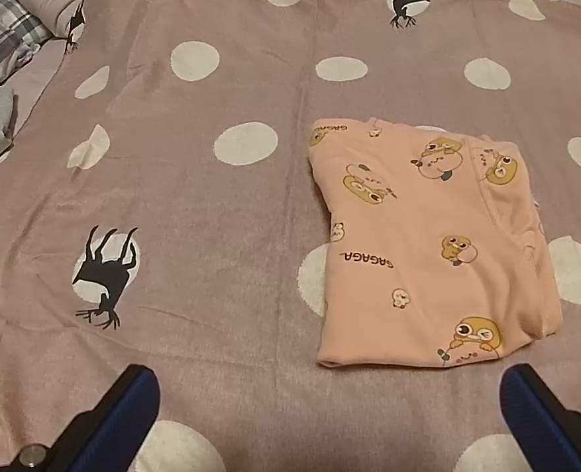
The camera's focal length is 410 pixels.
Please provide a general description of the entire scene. A peach-pink fabric item with cartoon prints lies folded on a brownish sheet patterned with pale dots and black deer. Some plaid and grey fabric is partly visible at the upper left. Two dark gripper fingers appear at the lower edge of the photo.
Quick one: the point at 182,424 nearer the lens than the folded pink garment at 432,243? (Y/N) Y
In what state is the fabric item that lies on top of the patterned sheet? The fabric item is folded.
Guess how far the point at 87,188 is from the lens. approximately 38.1 centimetres
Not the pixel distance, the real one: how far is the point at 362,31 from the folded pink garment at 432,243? approximately 38.8 centimetres
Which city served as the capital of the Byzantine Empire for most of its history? Constantinople served as the capital of the Byzantine Empire for most of its history.
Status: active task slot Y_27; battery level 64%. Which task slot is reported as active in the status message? The active task slot is Y_27.
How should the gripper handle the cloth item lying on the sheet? Grip it gently, keeping its layers together.
